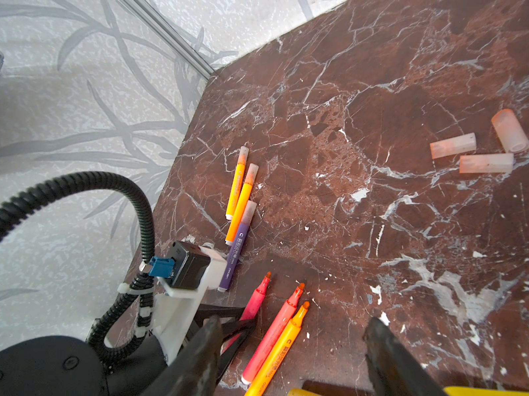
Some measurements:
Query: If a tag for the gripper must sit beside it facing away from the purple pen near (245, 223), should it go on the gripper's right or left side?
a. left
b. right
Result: b
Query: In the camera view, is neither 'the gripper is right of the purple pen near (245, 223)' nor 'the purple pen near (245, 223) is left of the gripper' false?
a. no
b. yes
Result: b
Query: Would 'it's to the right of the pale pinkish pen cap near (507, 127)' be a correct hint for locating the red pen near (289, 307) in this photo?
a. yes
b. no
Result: b
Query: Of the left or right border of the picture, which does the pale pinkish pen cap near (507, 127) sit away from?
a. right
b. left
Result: b
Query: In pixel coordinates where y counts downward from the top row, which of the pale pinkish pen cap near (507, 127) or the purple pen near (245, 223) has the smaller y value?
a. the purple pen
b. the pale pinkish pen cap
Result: b
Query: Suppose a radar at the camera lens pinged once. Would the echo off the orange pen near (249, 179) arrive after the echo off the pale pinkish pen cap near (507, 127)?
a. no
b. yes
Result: b
